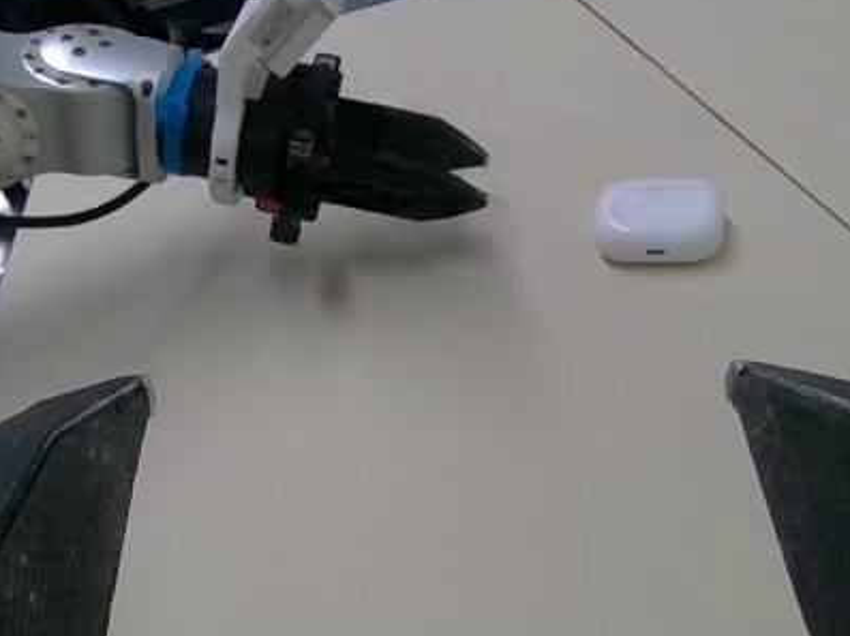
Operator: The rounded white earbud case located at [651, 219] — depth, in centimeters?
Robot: About 35 centimeters from the camera.
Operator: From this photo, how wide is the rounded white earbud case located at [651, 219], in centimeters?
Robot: Something like 5 centimeters.
